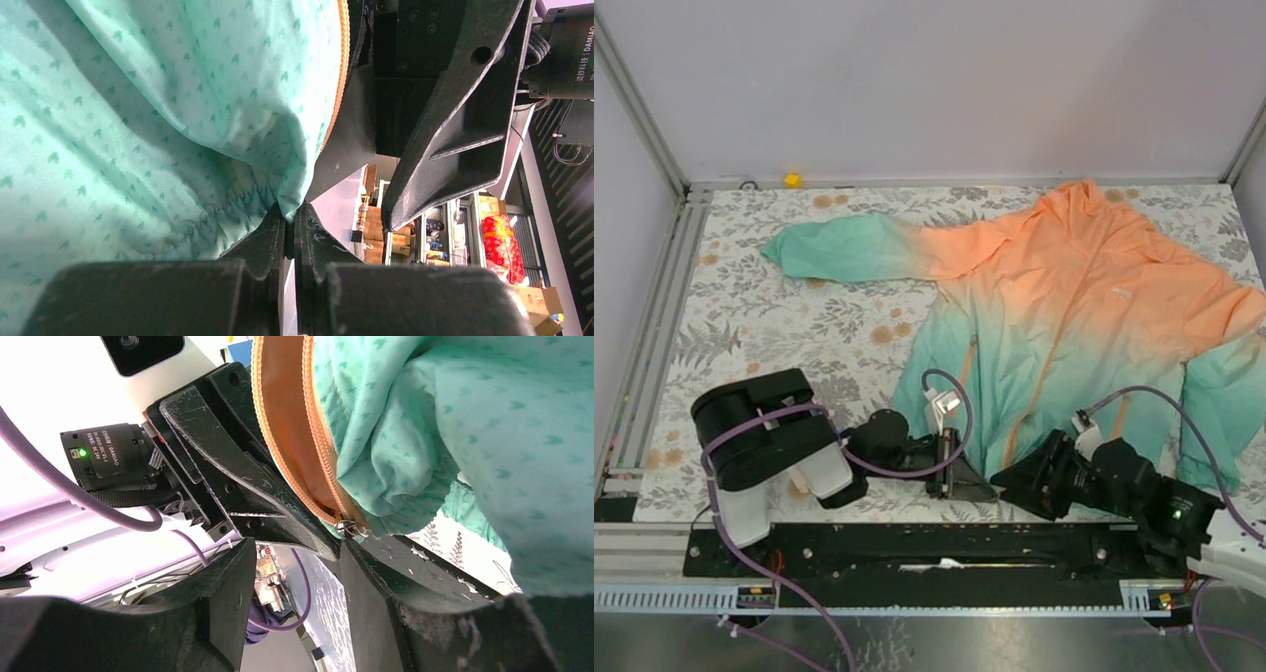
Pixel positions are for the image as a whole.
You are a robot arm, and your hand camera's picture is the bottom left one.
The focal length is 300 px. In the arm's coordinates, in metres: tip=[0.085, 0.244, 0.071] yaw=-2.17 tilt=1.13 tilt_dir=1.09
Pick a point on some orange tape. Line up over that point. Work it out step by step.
Orange tape: at (319, 436)
Going straight down, the gripper lands at: (319, 535)
Offset right in the image ≈ -0.007 m
Offset up in the image ≈ 0.060 m
Image right, in the arm's axes = (cos(yaw), sin(yaw)) = (cos(-2.17), sin(-2.17)) = (-0.564, -0.826)
Image up, in the arm's axes = (-sin(yaw), cos(yaw)) = (0.826, -0.564)
Move = offset right × image right + offset up × image up = -0.007 × (-0.564, -0.826) + 0.060 × (0.826, -0.564) = (0.054, -0.028) m
Goal = tip + move = (0.085, 0.244) + (0.054, -0.028) = (0.139, 0.216) m
Length of the move = √(0.054² + (-0.028)²) = 0.061 m
Lined up already (within 0.02 m)? 0.061 ≥ 0.02, so no
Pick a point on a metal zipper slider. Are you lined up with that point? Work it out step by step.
Metal zipper slider: at (348, 526)
Going straight down, the gripper lands at: (319, 535)
Offset right in the image ≈ 0.012 m
Offset up in the image ≈ 0.023 m
Image right, in the arm's axes = (cos(yaw), sin(yaw)) = (cos(-2.17), sin(-2.17)) = (-0.564, -0.826)
Image up, in the arm's axes = (-sin(yaw), cos(yaw)) = (0.826, -0.564)
Move = offset right × image right + offset up × image up = 0.012 × (-0.564, -0.826) + 0.023 × (0.826, -0.564) = (0.012, -0.023) m
Goal = tip + move = (0.085, 0.244) + (0.012, -0.023) = (0.097, 0.221) m
Length of the move = √(0.012² + (-0.023)²) = 0.026 m
Lined up (within 0.02 m)? 0.026 ≥ 0.02, so no
